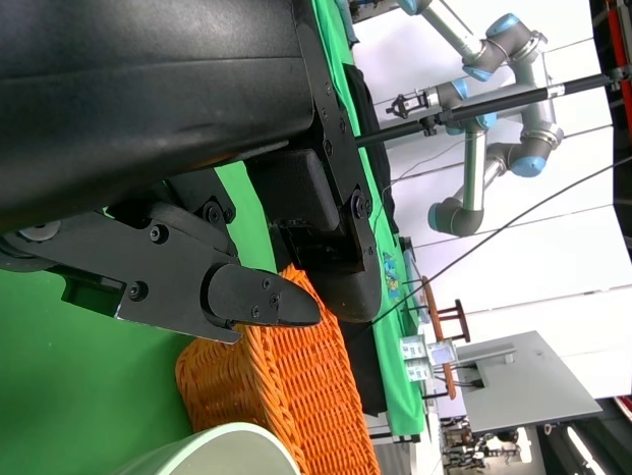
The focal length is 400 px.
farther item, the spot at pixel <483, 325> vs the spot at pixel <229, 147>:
the spot at pixel <483, 325>
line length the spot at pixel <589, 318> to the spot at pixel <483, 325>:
2 ft
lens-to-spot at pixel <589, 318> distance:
7 ft
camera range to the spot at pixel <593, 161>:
6 ft
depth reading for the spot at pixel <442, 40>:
6 ft
